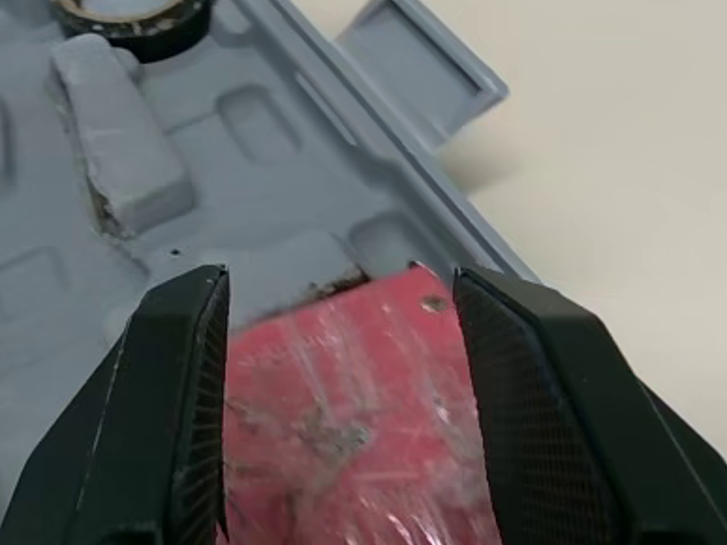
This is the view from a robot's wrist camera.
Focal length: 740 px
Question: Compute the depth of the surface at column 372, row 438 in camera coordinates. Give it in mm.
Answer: 119 millimetres

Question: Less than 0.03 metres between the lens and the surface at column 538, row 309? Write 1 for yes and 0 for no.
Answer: 0

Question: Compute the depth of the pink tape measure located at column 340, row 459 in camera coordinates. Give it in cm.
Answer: 11.7 centimetres

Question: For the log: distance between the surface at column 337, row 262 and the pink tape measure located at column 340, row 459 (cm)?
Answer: 4.0 centimetres

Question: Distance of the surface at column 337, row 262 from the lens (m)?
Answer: 0.142 metres

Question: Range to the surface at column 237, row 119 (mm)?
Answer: 164 millimetres

